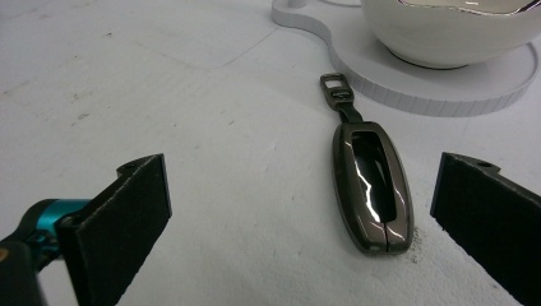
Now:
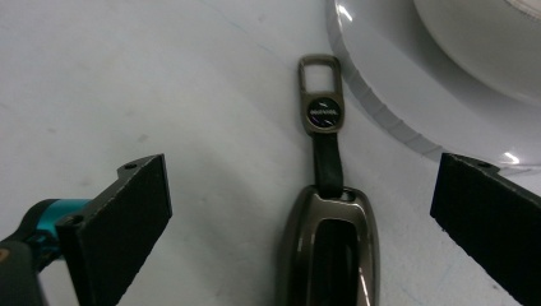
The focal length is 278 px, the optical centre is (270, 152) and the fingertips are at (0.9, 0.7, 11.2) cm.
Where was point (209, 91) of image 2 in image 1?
[269, 98]
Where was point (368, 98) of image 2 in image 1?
[365, 86]
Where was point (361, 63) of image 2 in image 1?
[356, 69]
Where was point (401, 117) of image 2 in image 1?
[392, 89]
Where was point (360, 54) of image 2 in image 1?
[354, 64]
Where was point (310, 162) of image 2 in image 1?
[339, 120]
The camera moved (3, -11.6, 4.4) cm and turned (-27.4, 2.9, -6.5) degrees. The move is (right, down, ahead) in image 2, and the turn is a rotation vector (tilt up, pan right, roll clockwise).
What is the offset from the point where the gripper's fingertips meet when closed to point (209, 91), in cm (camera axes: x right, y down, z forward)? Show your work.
Match in image 1: (269, 98)
Lens distortion: small
Without the rotation = (269, 98) rotated by (27.4, -2.9, 6.5) degrees = (269, -69)
Shift in y = -69 − 91 = -160 px
Pixels from centre = -69 − 152 = -221 px
Depth = (focal length × move down − pixels from centre × move ahead) ÷ shift = (278 × (-11.6) − (-221) × 4.4) ÷ (-160) = (-3224.8 − (-972.4)) ÷ (-160) = -2252.4 ÷ (-160) = 14.1 cm
Right of the camera = (x − centre x) × depth ÷ focal length = (209 − 270) × 14.1 ÷ 278 = -3.1 cm
Down from the camera = (y − centre y) × depth ÷ focal length = (91 − 152) × 14.1 ÷ 278 = -3.1 cm
Offset = (right, down, depth) − fingertips = (-3.1, -3.1, 14.1) − (0.9, 0.7, 11.2) = (-4.0, -3.8, 2.9) cm
Between the fingers? no
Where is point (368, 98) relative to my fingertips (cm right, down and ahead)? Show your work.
Match in image 1: (365, 86)
Lens distortion: small
Without the rotation = (365, 86) rotated by (27.4, -2.9, 6.5) degrees = (390, -69)
Shift in y = -69 − 98 = -167 px
Pixels from centre = -69 − 152 = -221 px
Depth = (focal length × move down − pixels from centre × move ahead) ÷ shift = (278 × (-11.6) − (-221) × 4.4) ÷ (-167) = (-3224.8 − (-972.4)) ÷ (-167) = -2252.4 ÷ (-167) = 13.5 cm
Right of the camera = (x − centre x) × depth ÷ focal length = (368 − 270) × 13.5 ÷ 278 = 4.8 cm
Down from the camera = (y − centre y) × depth ÷ focal length = (98 − 152) × 13.5 ÷ 278 = -2.6 cm
Offset = (right, down, depth) − fingertips = (4.8, -2.6, 13.5) − (0.9, 0.7, 11.2) = (3.9, -3.3, 2.3) cm
Between the fingers? no
